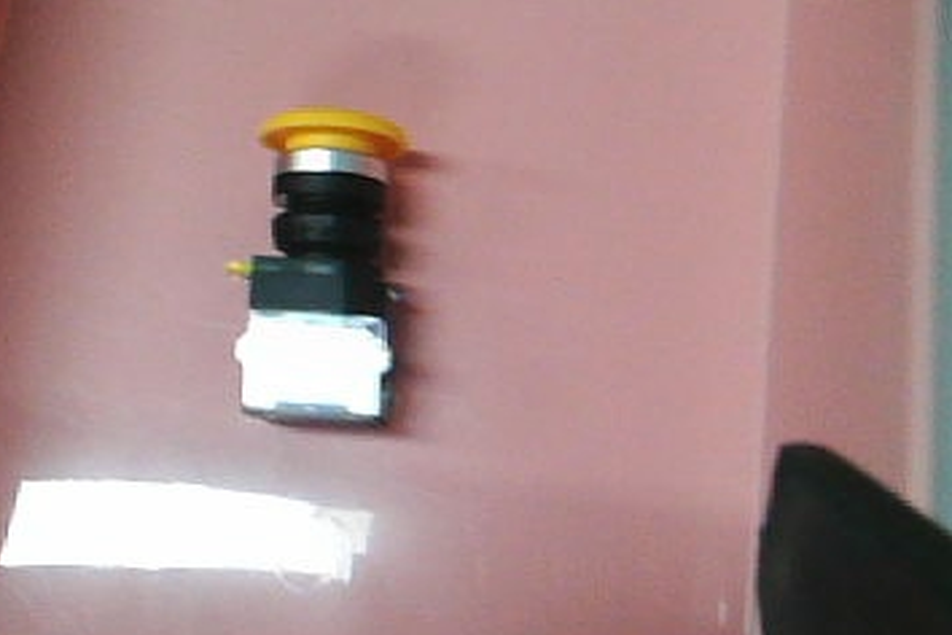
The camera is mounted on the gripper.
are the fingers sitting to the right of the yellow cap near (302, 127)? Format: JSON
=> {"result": true}
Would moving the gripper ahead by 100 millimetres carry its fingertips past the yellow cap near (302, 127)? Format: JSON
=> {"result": false}
